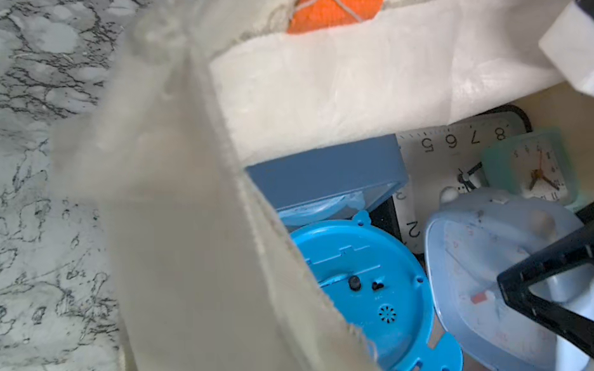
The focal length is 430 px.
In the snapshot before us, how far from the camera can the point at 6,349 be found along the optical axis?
273 millimetres

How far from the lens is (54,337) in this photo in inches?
10.92

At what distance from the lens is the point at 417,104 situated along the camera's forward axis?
7.68 inches

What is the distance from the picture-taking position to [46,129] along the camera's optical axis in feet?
0.968

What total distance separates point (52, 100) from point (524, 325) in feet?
1.005

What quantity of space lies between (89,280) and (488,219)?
235mm

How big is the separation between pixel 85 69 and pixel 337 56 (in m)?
0.220

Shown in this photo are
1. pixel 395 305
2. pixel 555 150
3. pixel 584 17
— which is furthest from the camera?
pixel 555 150

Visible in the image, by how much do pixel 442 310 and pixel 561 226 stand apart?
9.0 cm

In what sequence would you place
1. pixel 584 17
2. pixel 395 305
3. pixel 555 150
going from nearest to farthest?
1. pixel 584 17
2. pixel 395 305
3. pixel 555 150

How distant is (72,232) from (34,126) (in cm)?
6.7

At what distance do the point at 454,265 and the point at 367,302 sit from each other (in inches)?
2.31

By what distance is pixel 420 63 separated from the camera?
17.4 centimetres

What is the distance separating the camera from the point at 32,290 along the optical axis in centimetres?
27.9

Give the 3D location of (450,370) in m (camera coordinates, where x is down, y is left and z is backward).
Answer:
(0.101, -0.092, -0.247)

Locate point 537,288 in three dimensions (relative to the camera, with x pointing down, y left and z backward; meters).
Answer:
(0.044, -0.110, -0.182)

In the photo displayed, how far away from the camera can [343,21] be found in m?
0.135

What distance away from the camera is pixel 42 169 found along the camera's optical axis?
0.291 meters

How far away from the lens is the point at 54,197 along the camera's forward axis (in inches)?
11.39

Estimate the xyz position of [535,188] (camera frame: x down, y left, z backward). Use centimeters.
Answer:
(0.2, -17.4, -28.5)

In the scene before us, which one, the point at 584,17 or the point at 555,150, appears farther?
the point at 555,150

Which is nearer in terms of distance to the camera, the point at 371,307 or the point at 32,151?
the point at 371,307
